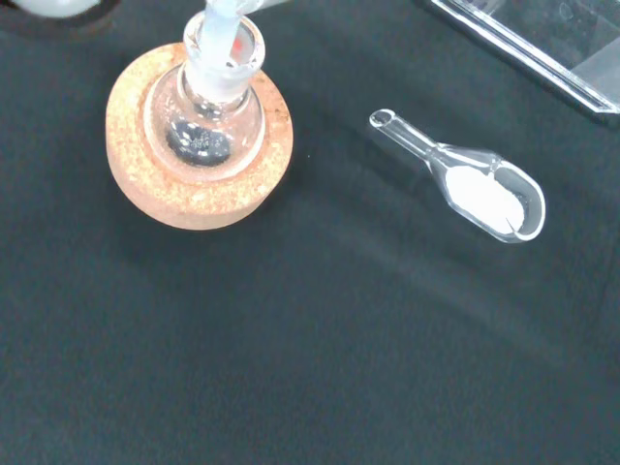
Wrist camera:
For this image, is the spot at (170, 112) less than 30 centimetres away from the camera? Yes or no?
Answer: yes
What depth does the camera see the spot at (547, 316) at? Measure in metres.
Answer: roughly 0.323 metres
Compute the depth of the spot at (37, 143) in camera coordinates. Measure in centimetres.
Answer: roughly 25.8 centimetres
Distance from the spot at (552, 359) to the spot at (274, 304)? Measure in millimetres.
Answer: roughly 155 millimetres
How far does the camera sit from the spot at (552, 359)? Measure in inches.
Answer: roughly 12.5 inches
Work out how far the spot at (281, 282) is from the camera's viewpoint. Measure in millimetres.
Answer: roughly 279 millimetres
